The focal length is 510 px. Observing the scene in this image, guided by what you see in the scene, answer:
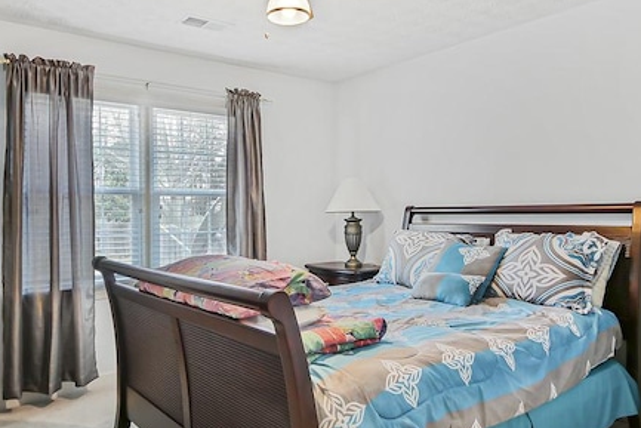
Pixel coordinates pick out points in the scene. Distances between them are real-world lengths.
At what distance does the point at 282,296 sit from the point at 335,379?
0.39 m

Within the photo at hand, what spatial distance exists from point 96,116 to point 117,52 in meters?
0.52

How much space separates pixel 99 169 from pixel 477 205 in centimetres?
283

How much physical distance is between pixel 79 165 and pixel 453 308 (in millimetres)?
2612

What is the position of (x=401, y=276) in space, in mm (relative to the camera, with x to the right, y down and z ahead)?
(555, 432, 3564)

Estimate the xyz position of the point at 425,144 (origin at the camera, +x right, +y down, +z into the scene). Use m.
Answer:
(0.86, -0.57, 4.27)

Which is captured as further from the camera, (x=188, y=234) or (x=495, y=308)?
(x=188, y=234)

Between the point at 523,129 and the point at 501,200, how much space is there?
515 mm

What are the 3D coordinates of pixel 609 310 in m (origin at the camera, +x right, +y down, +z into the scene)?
(1.68, 0.56, 3.10)

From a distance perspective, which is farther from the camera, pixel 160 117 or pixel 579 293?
pixel 160 117

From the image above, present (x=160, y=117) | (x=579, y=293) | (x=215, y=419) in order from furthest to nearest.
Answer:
(x=160, y=117) → (x=579, y=293) → (x=215, y=419)

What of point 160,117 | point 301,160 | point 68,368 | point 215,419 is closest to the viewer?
point 215,419

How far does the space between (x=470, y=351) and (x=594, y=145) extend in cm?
189

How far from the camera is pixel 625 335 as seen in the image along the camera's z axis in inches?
118

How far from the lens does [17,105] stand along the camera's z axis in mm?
3141

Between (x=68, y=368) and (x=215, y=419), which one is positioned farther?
(x=68, y=368)

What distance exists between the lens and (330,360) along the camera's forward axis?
5.90 feet

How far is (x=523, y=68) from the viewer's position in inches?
143

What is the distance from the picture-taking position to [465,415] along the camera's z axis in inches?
74.0

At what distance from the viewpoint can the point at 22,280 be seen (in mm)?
3165

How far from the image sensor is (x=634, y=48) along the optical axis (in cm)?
311

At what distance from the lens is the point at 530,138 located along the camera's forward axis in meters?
3.59

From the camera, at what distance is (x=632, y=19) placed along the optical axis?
10.2 feet
